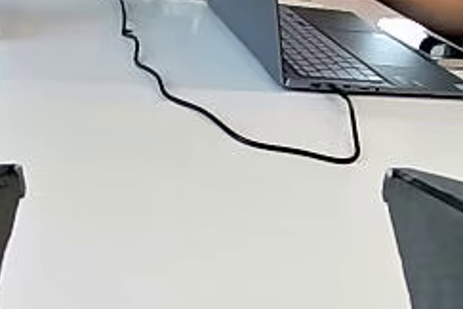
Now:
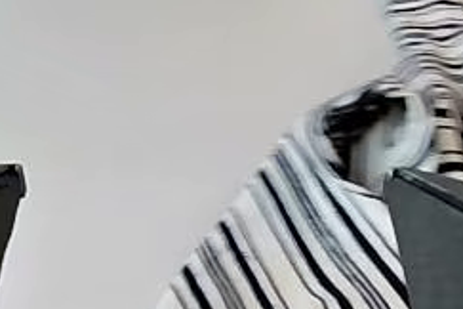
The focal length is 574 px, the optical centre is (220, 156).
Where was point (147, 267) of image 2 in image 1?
out of view
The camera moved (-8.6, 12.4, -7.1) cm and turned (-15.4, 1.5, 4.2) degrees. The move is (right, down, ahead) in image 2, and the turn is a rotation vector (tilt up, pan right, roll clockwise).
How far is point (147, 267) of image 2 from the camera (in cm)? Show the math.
Same point in image 1: out of view, so can't triangulate
Depth by eye ≈ 19.0 cm
